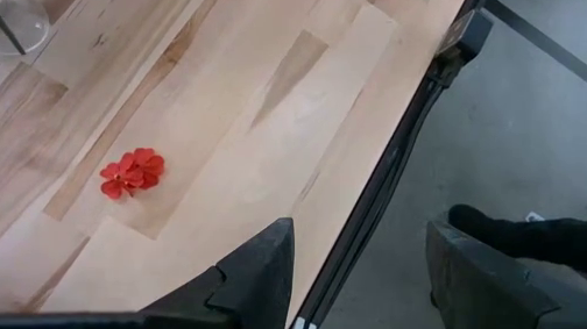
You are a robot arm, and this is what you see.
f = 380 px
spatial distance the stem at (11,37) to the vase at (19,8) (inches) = 1.1
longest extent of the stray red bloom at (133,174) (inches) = 2.1
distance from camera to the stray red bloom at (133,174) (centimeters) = 31.7
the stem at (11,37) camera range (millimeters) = 318
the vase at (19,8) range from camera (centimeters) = 32.3
